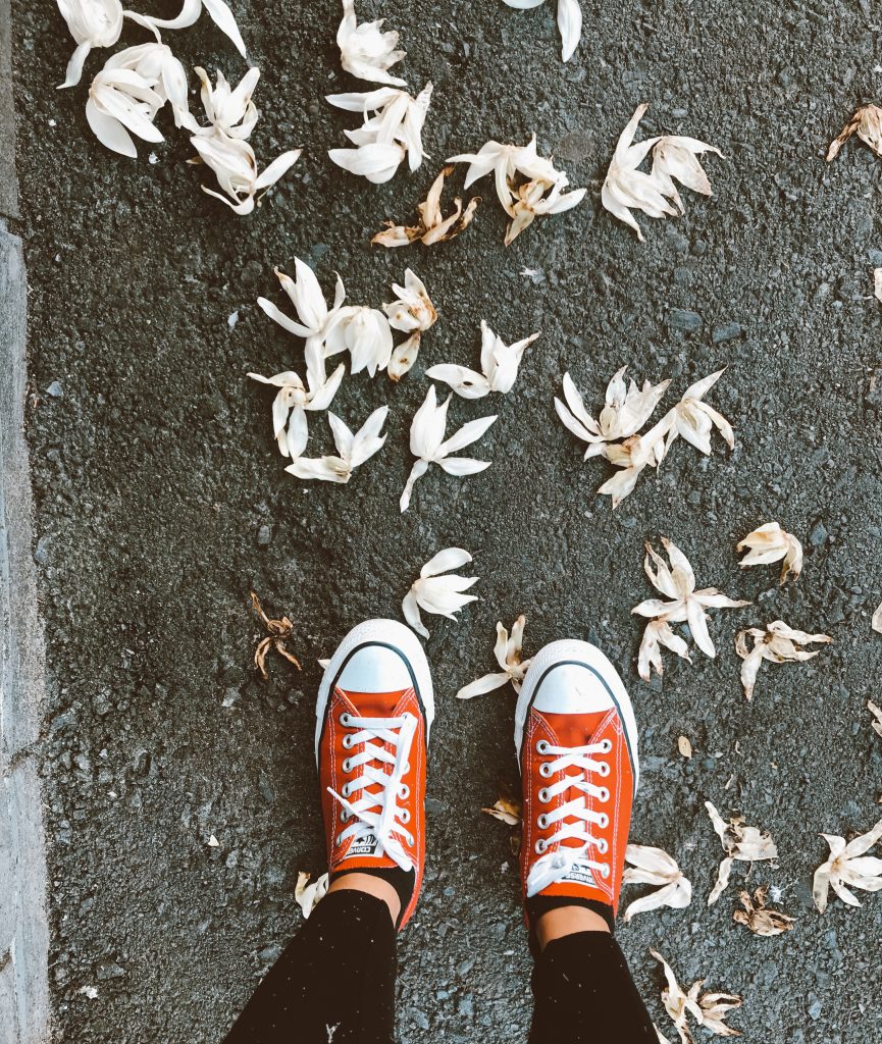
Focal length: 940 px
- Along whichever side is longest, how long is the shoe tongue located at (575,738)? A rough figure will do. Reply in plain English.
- It's 14 cm long.
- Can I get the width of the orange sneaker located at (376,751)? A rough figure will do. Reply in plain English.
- Just about 9 cm.
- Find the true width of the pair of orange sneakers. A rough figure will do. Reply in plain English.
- 26 cm
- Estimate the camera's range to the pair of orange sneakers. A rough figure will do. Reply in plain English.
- 78 cm, roughly.
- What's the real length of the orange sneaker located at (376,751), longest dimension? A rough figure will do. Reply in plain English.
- I'd put the orange sneaker located at (376,751) at 25 cm.
